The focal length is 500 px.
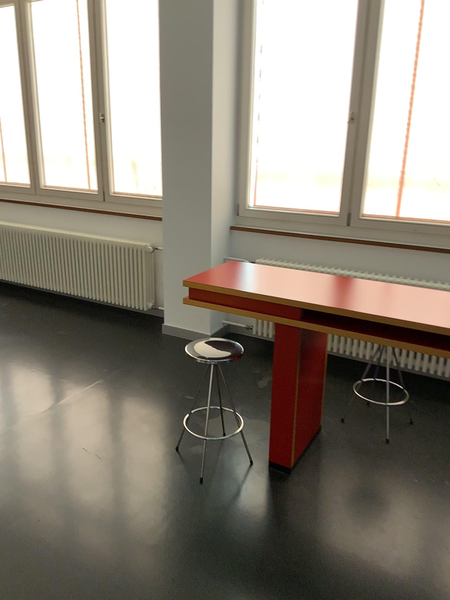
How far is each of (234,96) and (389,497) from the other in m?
2.88

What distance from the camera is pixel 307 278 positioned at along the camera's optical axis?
245cm

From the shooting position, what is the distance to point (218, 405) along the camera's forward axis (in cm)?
306

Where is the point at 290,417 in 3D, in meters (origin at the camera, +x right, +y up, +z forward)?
(0.32, -0.60, 2.43)

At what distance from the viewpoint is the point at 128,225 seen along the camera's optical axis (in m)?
4.48

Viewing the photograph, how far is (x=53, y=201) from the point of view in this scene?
4.86 m

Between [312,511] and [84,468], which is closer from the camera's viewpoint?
[312,511]

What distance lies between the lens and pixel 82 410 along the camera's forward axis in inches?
116

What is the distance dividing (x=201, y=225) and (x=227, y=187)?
1.28 feet

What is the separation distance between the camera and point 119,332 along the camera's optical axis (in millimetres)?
4164

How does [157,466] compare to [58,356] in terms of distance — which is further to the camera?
[58,356]

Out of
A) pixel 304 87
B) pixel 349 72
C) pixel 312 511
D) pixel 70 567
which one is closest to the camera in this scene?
pixel 70 567

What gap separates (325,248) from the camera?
3617 mm

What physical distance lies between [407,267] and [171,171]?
1819 millimetres

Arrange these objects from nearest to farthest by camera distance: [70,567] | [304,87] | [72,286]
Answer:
[70,567]
[304,87]
[72,286]

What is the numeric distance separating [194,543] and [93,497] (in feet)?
1.76

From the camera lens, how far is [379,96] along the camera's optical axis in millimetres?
3305

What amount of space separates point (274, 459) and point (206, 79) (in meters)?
2.46

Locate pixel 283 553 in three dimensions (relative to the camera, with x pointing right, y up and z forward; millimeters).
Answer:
(234, -1020, 1964)

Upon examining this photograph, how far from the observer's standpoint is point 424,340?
77.2 inches

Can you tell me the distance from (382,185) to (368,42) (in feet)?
2.98

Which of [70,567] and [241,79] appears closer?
[70,567]

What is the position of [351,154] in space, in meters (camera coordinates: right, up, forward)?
(0.86, 0.93, 3.36)
